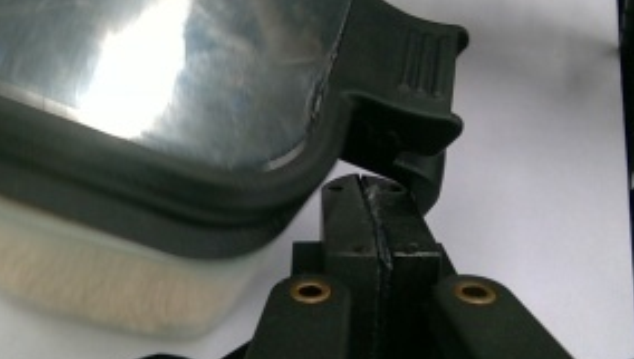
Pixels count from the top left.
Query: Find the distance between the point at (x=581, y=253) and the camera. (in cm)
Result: Approximately 19.4 cm
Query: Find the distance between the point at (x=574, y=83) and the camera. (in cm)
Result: Approximately 24.7 cm
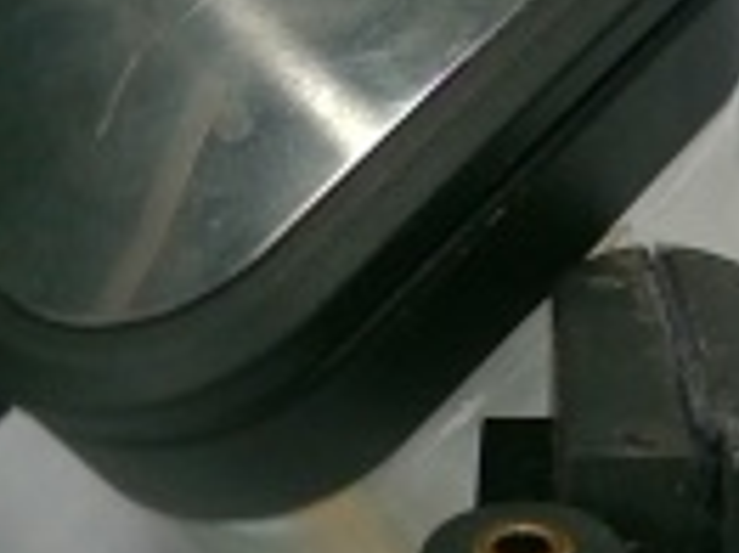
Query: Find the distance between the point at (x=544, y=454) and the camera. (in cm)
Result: Approximately 8.9 cm
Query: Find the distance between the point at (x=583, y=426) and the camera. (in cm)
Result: Approximately 7.9 cm
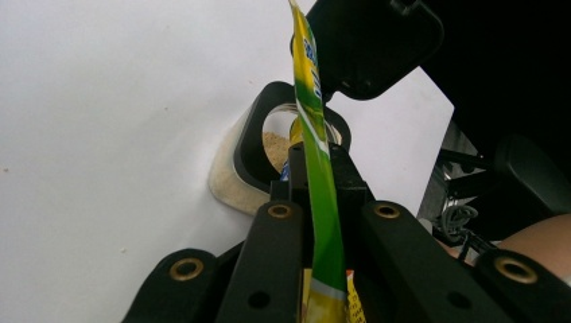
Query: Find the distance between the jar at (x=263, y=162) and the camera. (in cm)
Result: Approximately 17.3 cm
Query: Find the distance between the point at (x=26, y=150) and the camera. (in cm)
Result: Approximately 18.7 cm
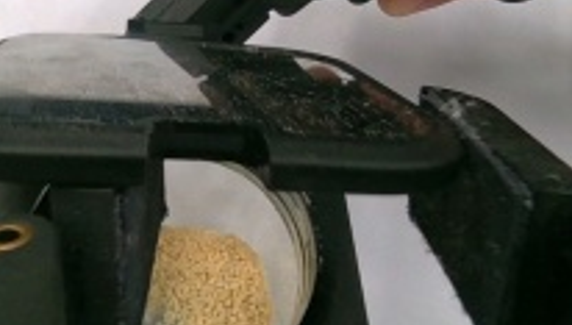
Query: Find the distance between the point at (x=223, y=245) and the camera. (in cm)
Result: Approximately 20.5 cm
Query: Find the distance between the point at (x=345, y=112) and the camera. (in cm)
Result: Approximately 8.7 cm
